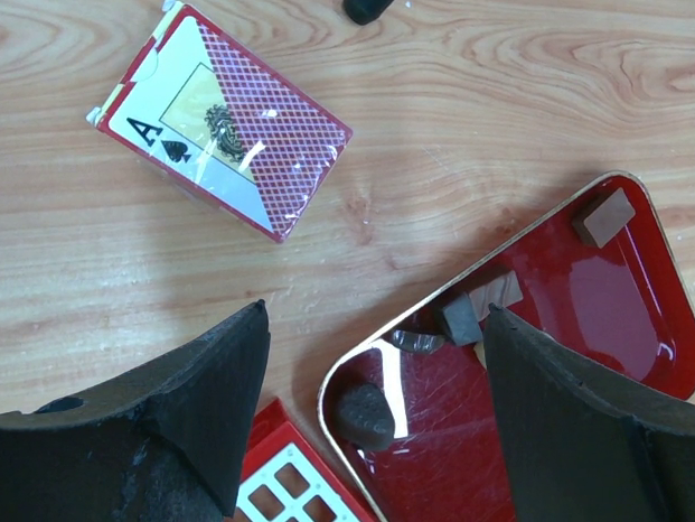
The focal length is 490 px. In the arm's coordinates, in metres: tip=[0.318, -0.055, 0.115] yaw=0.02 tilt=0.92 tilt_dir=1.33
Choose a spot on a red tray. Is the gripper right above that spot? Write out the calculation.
Red tray: pixel (607, 303)
Where the gripper would land: (309, 288)
Offset right in the picture: about 0.195 m
Offset up in the picture: about -0.012 m
Picture right, in the arm's axes = (cos(yaw), sin(yaw)) = (cos(0.02), sin(0.02)) = (1.000, 0.020)
Picture up, in the arm's axes = (-sin(yaw), cos(yaw)) = (-0.020, 1.000)
Move = offset right * picture right + offset up * picture up = 0.195 * (1.000, 0.020) + (-0.012) * (-0.020, 1.000) = (0.195, -0.008) m
New position = tip + move = (0.318, -0.055) + (0.195, -0.008) = (0.513, -0.063) m
Distance to move = sqrt(0.195^2 + (-0.008)^2) = 0.195 m
Lined up (within 0.02 m)? 0.195 >= 0.02, so no
